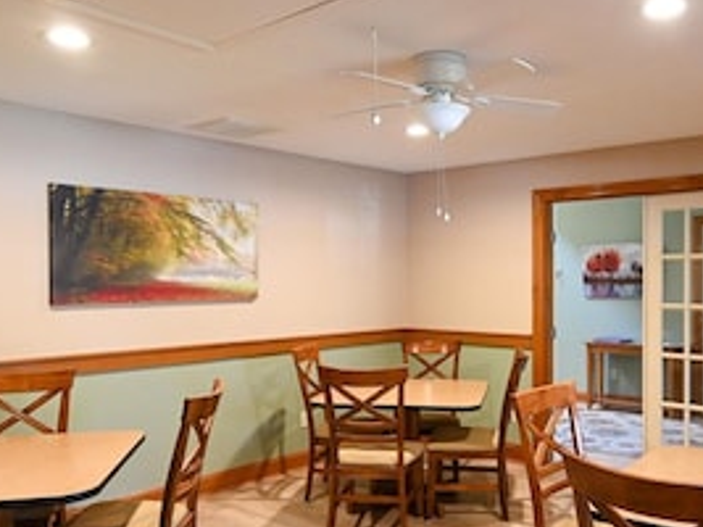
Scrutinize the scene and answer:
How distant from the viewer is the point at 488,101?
9.16 ft

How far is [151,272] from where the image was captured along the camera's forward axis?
14.6 feet

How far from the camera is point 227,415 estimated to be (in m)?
4.73

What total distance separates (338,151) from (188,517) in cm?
292

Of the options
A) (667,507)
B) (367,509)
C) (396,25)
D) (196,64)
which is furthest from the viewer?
(367,509)

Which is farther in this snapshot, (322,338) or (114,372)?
(322,338)

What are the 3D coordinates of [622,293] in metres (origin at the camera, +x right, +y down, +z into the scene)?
(3.22, 0.36, 7.52)

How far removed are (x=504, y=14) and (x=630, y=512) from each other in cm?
172

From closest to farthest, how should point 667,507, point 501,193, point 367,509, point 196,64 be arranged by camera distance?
point 667,507 → point 196,64 → point 367,509 → point 501,193

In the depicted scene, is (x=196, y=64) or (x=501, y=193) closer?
(x=196, y=64)

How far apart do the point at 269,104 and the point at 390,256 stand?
2381 mm

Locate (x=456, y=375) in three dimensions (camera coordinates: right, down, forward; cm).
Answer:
(86, 89, 520)

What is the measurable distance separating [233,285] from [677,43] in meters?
3.24

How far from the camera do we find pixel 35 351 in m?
4.00

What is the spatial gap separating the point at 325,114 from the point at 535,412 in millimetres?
2188

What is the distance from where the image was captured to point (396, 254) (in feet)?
19.4

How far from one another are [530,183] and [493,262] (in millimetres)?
697

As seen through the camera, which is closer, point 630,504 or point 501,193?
point 630,504

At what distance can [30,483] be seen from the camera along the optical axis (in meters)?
2.48

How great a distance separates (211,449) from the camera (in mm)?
4648

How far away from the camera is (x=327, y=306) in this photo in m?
5.42

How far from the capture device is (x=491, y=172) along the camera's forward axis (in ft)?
17.6

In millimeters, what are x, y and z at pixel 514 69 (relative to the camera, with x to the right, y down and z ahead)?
(762, -872, 3020)
